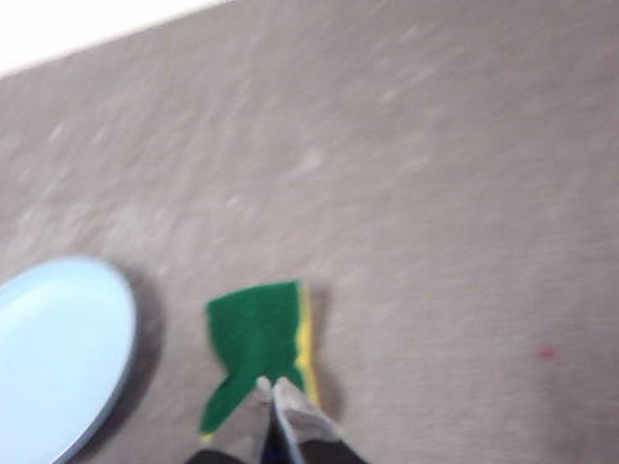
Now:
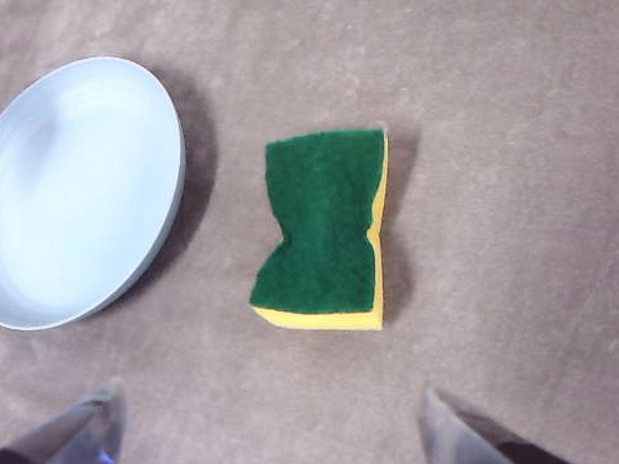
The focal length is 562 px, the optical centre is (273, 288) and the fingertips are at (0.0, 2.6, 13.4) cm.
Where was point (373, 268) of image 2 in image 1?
[305, 386]
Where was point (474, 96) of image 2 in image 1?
[367, 256]
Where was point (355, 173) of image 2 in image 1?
[281, 313]
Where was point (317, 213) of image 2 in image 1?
[252, 350]
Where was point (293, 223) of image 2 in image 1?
[233, 362]
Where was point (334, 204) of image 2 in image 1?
[266, 341]
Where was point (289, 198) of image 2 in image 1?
[228, 341]
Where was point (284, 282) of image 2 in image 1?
[229, 407]
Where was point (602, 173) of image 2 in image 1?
[473, 295]
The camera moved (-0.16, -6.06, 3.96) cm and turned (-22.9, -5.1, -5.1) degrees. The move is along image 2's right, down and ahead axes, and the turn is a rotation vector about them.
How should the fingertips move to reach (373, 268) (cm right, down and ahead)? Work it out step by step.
Same point in image 1: (305, 386)
Lens distortion: small
With the camera's turn undone = (305, 386) rotated by (22.9, 5.1, 5.1) degrees = (358, 163)
Parallax in y = 163 − 268 = -105 px
Pixels from centre = 163 − 288 = -125 px
Depth = (focal length × move down − pixels from centre × move ahead) / parallax = (562 × (-6.06) − (-125) × 3.96) / (-105) = (-3405.72 − (-495)) / (-105) = -2910.72 / (-105) = 27.7 cm
Right of the camera = (x − centre x) × depth / focal length = (373 − 273) × 27.7 / 562 = 4.9 cm
Down from the camera = (y − centre y) × depth / focal length = (268 − 288) × 27.7 / 562 = -1.0 cm
Offset = (right, down, depth) − fingertips = (4.9, -1.0, 27.7) − (0.0, 2.6, 13.4) = (4.9, -3.6, 14.3) cm
Between the fingers? no
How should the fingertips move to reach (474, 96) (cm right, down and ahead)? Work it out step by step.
Same point in image 1: (367, 256)
Lens distortion: small
With the camera's turn undone = (367, 256) rotated by (22.9, 5.1, 5.1) degrees = (447, 21)
Parallax in y = 21 − 96 = -75 px
Pixels from centre = 21 − 288 = -267 px
Depth = (focal length × move down − pixels from centre × move ahead) / parallax = (562 × (-6.06) − (-267) × 3.96) / (-75) = (-3405.72 − (-1057.32)) / (-75) = -2348.4 / (-75) = 31.3 cm
Right of the camera = (x − centre x) × depth / focal length = (474 − 273) × 31.3 / 562 = 11.2 cm
Down from the camera = (y − centre y) × depth / focal length = (96 − 288) × 31.3 / 562 = -10.7 cm
Offset = (right, down, depth) − fingertips = (11.2, -10.7, 31.3) − (0.0, 2.6, 13.4) = (11.2, -13.3, 17.9) cm
Between the fingers? no
